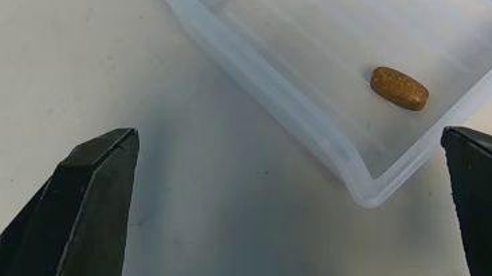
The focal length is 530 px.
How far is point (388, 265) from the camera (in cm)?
15.4
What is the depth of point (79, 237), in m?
0.085
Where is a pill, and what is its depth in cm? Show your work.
Pixel: (393, 85)
Edge pixels: (371, 74), (425, 101)
Size in the image = √((425 - 371)² + (101 - 74)²) = 60 px
Actual size ≈ 1.9 cm
Depth = focal length · actual size / size in the image = 530 · 1.9 / 60 = 16.8 cm
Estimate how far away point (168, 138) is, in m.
0.185
